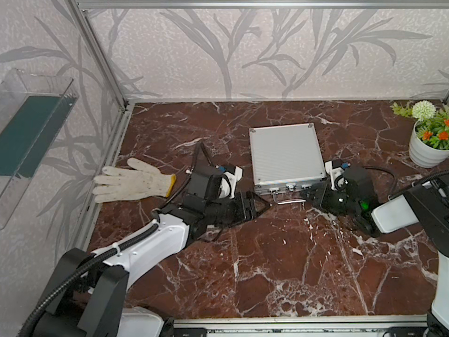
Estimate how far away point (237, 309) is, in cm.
80.3
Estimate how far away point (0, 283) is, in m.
0.73
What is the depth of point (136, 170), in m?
1.04
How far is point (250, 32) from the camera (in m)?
1.06
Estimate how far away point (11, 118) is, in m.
0.75
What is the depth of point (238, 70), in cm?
118.1
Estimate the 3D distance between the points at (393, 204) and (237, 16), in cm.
68.5
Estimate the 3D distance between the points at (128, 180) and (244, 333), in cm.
54.1
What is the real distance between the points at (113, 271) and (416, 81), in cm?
111.7
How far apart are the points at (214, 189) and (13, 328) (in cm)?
55.4
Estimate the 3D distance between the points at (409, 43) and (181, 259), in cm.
93.6
